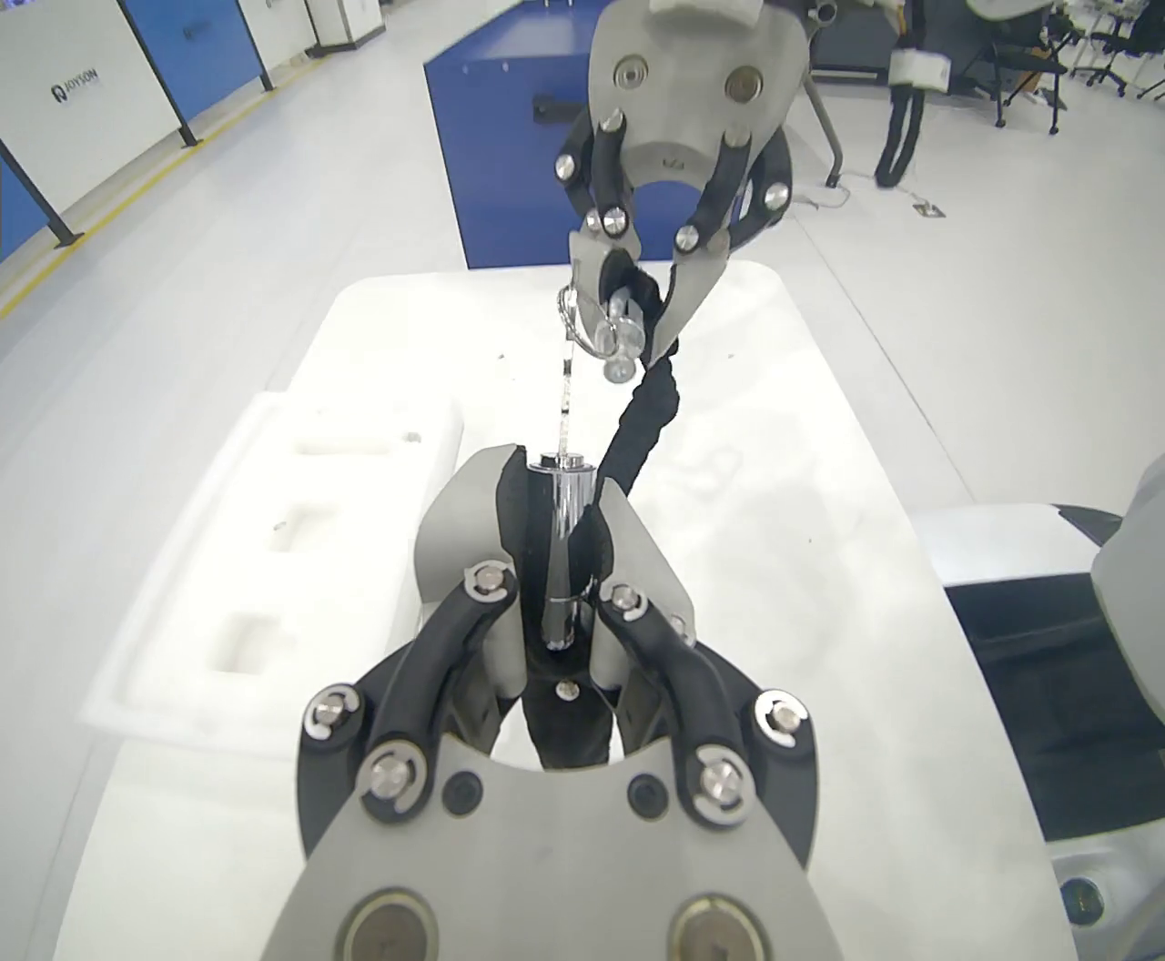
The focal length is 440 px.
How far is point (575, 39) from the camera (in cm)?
56.5
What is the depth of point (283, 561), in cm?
32.3
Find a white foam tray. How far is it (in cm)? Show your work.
Pixel: (280, 585)
Edges: (206, 748), (386, 396)
Apparent span = sqrt((386 - 206)^2 + (748 - 396)^2) = 395 px
Actual span ≈ 30.0 cm
Depth = focal length * actual span / apparent span = 440 * 30.0 / 395 = 33.4 cm
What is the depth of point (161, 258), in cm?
202.2
